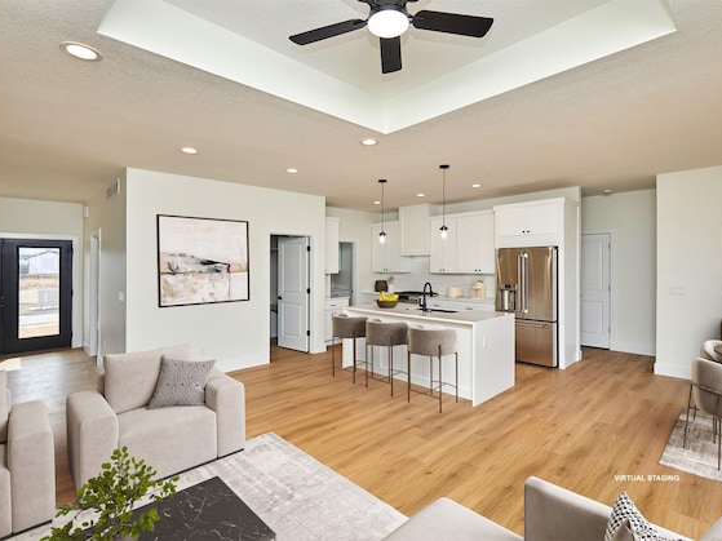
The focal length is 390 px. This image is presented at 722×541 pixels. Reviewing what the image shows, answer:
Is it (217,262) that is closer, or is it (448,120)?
(448,120)

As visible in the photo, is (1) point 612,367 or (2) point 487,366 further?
(1) point 612,367

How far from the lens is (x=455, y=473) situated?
2712 millimetres

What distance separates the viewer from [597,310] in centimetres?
635

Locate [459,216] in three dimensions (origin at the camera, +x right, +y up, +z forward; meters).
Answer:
(1.74, 0.96, 6.72)

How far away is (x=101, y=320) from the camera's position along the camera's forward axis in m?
5.85

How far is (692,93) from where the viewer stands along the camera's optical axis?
2.51 metres

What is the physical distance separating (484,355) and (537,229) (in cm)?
249

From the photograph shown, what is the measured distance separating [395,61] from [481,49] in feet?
2.79

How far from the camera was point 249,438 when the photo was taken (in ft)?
10.9

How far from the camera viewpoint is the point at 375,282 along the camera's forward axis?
8.24 meters

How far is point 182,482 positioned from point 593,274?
649 centimetres

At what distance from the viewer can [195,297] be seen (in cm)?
516

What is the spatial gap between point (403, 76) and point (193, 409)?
296 cm

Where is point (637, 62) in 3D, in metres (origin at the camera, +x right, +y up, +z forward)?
(1.60, 1.20, 2.15)

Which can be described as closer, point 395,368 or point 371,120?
point 371,120

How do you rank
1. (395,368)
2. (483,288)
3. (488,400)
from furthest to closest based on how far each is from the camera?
(483,288), (395,368), (488,400)

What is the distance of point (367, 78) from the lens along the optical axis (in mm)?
2965

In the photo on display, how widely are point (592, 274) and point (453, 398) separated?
3899 millimetres

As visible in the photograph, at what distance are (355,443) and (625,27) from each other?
131 inches

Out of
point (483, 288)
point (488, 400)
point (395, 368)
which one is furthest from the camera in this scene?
point (483, 288)

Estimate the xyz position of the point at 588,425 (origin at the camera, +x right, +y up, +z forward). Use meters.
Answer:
(2.09, -1.42, 3.44)

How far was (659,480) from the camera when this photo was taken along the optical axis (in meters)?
2.53
